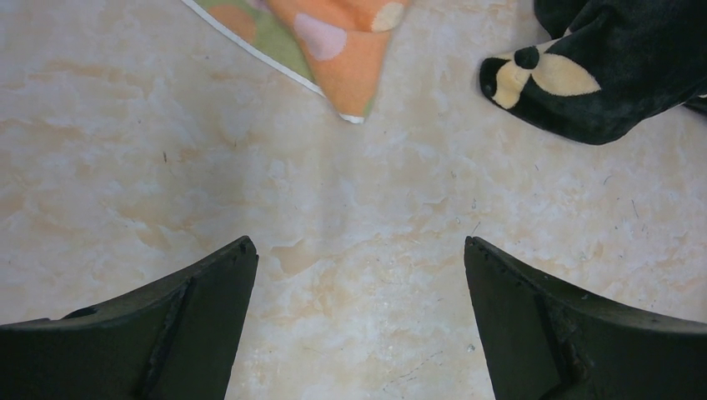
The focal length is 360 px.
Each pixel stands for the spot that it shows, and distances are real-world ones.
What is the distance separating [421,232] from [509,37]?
23.9cm

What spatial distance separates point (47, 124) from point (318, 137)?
20.8 centimetres

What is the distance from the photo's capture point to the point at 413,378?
13.49 inches

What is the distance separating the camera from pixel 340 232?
1.081ft

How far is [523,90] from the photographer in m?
0.378

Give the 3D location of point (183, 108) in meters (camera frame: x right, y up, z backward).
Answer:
(-0.146, 0.076, -0.297)

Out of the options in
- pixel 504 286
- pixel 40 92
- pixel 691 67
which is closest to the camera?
pixel 504 286

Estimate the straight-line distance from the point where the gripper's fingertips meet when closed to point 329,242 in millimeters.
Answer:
180

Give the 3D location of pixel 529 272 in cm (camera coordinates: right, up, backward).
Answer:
(5.0, -2.1, -10.4)

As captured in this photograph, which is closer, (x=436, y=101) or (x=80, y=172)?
(x=80, y=172)

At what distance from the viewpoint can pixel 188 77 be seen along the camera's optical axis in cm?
30.0

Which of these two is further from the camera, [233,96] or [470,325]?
[470,325]

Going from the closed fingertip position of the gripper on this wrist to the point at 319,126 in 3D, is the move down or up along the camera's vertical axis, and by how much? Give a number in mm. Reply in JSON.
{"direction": "up", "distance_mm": 87}

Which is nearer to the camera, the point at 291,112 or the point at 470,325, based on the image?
the point at 291,112

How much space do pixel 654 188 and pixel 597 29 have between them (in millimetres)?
232

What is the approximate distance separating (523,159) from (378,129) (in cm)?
17.0

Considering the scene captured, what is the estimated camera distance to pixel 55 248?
267mm

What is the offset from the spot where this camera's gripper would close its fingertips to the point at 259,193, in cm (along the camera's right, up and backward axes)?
(-8.6, 2.5, -16.2)

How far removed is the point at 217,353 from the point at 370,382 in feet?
0.847

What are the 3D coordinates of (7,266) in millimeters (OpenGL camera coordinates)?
(-255, -48, -259)

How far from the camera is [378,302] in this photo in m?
0.337

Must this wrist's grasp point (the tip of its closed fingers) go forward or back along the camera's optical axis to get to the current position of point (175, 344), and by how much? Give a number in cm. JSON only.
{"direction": "back", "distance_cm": 6.5}

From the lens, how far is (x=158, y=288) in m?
0.091

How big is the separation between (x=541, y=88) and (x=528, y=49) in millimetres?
45

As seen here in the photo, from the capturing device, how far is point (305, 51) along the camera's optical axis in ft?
1.013

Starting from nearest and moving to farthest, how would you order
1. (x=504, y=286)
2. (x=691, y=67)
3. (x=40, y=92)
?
(x=504, y=286), (x=40, y=92), (x=691, y=67)

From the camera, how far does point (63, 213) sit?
27.0cm
